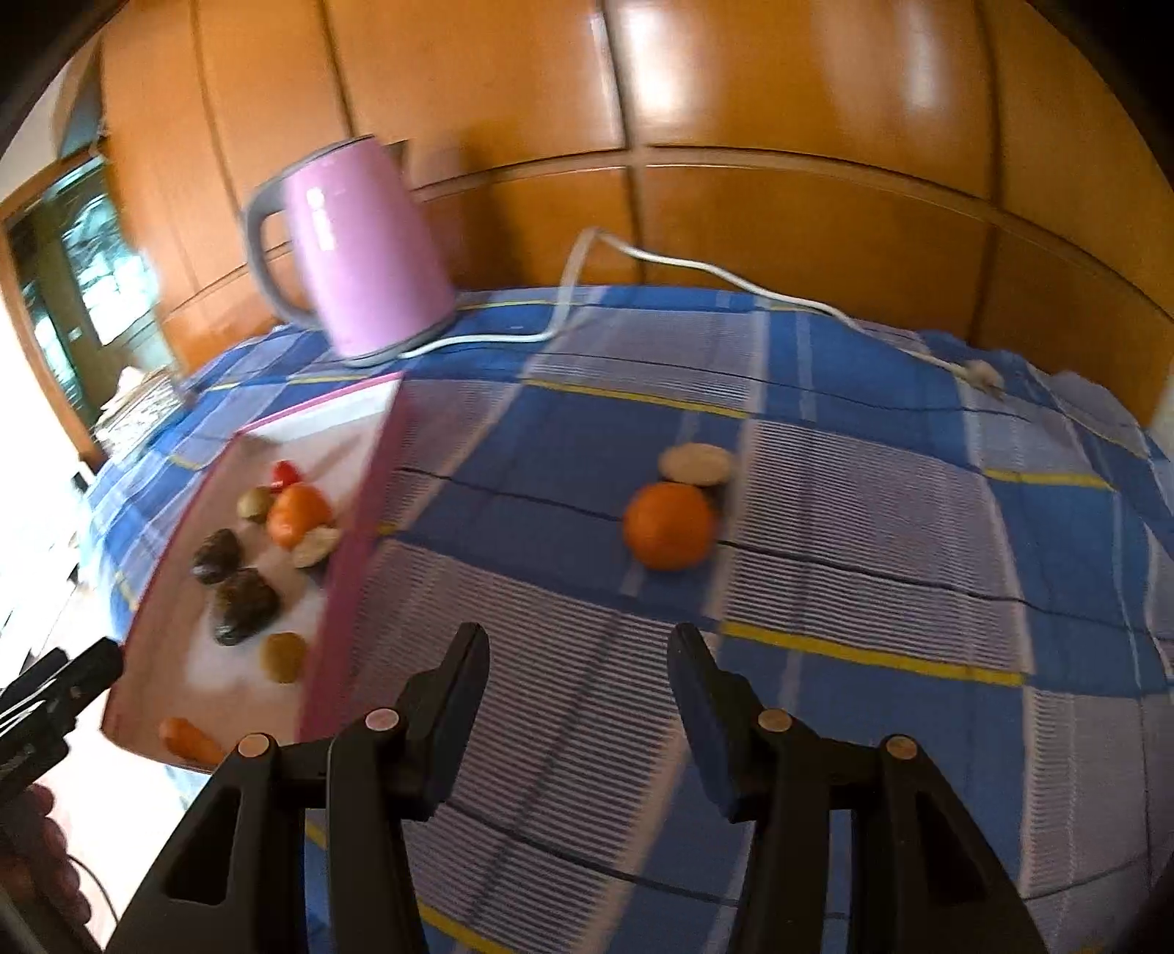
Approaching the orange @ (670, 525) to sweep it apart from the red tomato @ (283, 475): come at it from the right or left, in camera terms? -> Left
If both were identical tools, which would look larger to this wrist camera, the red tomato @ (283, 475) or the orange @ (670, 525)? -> The orange
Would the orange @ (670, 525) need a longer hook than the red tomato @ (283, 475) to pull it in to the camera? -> No
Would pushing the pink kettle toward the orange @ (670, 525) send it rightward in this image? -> Yes
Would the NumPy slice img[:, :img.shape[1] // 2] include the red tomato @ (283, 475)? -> Yes
